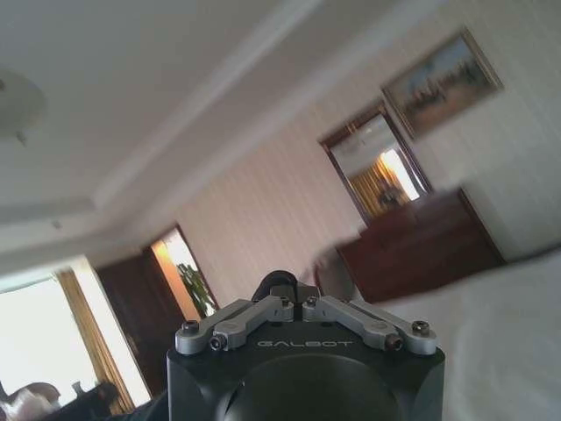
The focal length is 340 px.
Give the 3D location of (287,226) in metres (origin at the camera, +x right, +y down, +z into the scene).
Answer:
(0.120, 0.146, 3.579)

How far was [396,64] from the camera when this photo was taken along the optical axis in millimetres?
2818

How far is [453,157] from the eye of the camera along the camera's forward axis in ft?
9.014

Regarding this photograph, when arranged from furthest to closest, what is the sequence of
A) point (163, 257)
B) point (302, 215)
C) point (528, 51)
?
1. point (163, 257)
2. point (302, 215)
3. point (528, 51)

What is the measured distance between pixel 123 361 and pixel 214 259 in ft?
5.395

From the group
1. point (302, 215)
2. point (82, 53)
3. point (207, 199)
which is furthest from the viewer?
point (207, 199)

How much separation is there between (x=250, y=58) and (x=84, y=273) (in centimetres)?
333.7

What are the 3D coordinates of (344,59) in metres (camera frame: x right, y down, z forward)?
(0.586, -1.330, 2.965)

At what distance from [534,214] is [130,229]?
444.8cm

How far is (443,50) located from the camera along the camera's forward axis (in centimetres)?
264.4

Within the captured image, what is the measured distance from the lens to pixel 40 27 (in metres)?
1.582

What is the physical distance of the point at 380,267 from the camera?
9.184 ft

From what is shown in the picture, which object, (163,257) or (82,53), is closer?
(82,53)

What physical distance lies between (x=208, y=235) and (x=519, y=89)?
10.782 ft

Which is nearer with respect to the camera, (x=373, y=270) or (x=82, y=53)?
(x=82, y=53)

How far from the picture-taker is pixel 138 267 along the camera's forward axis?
14.999 feet

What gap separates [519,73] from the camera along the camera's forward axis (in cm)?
247.4

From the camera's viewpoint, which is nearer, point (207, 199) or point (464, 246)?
point (464, 246)

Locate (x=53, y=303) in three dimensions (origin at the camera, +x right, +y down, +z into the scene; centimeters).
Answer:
(-258.8, 104.8, 394.5)

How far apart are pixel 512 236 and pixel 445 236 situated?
1.920 feet

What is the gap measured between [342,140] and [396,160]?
51.3 cm

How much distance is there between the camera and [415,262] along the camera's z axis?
8.735ft

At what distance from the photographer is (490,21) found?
8.188 ft
